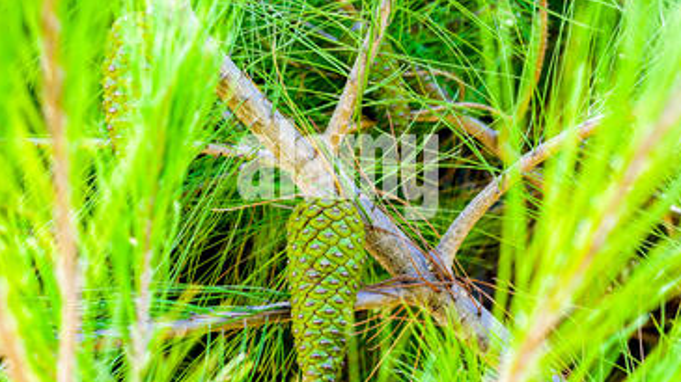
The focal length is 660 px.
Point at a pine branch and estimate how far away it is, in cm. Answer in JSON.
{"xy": [502, 187], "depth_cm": 33.7}
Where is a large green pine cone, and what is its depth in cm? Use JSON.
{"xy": [323, 289], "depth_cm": 30.1}
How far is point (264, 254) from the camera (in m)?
0.46
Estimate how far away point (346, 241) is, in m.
0.30
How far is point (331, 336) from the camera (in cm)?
29.8
